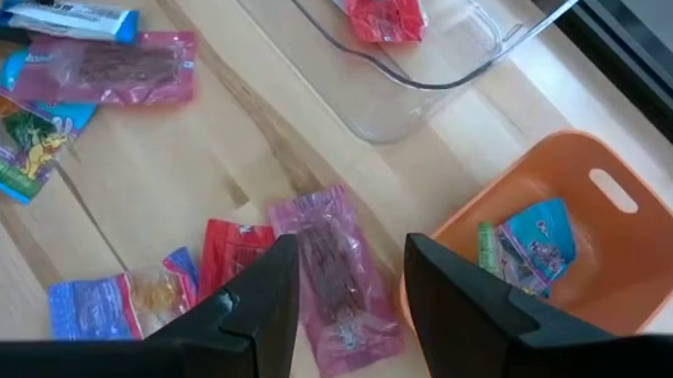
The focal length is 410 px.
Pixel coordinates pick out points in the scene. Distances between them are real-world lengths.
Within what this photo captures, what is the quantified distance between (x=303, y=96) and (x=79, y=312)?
0.637ft

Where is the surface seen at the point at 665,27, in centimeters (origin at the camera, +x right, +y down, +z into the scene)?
(25.0, -12.3, 31.9)

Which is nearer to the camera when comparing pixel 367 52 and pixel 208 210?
pixel 208 210

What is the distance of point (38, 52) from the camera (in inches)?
10.75

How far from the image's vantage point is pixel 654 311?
0.714ft

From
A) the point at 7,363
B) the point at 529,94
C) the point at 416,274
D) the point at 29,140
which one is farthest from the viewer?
the point at 529,94

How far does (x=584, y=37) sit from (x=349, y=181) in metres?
0.21

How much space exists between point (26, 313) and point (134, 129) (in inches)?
5.07

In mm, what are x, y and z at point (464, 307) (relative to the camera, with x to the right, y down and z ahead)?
(23, 21, 75)

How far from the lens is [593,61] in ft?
1.06

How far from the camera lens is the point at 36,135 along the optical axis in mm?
259

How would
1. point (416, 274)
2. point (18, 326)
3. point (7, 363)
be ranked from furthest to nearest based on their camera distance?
point (18, 326)
point (416, 274)
point (7, 363)

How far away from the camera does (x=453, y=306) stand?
80 mm

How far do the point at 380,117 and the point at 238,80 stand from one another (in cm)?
10.3

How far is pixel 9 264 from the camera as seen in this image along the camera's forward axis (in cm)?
24.4

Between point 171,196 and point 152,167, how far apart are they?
2.4 cm

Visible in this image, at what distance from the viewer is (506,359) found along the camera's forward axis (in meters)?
0.06

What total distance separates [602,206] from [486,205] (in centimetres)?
6.9

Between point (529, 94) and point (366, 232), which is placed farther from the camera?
point (529, 94)

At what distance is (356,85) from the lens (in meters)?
0.30

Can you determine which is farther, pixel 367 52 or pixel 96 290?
pixel 367 52

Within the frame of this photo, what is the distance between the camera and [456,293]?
77 mm

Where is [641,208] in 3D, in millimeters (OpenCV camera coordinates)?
(176, 11, 243)
